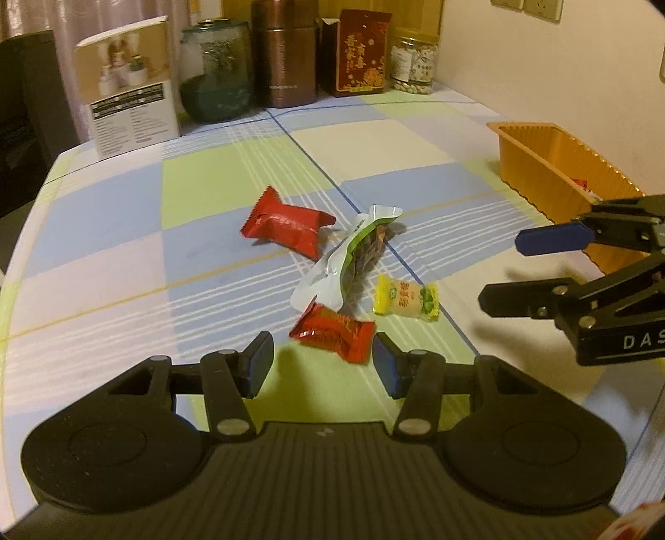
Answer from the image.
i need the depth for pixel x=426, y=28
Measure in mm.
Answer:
546 millimeters.
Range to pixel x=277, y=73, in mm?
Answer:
426 millimeters.
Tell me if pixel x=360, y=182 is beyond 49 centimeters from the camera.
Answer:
No.
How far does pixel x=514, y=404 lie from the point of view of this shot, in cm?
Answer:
6.0 centimeters.
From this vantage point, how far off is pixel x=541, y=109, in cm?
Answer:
43.6 centimeters.
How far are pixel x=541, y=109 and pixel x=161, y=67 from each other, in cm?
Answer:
65.0 centimeters.
